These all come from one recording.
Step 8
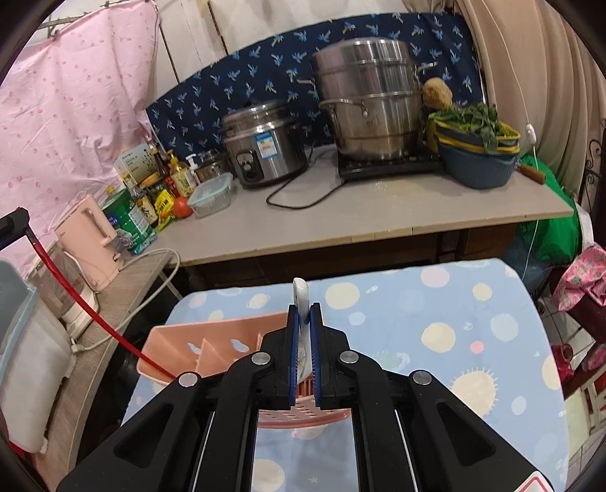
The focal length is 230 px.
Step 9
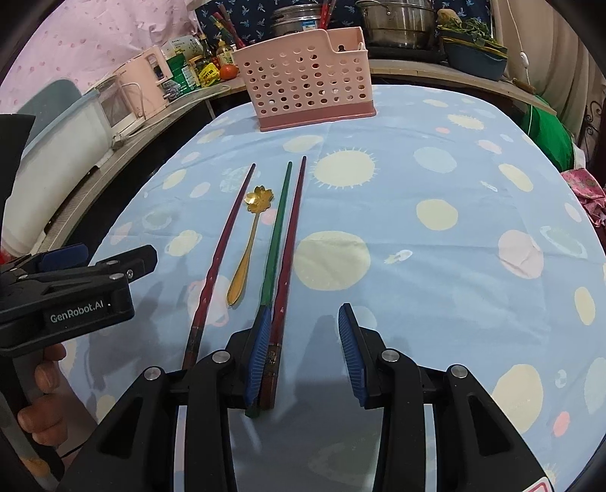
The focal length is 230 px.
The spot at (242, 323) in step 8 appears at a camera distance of 192 millimetres.
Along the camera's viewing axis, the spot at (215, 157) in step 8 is 853 millimetres out.
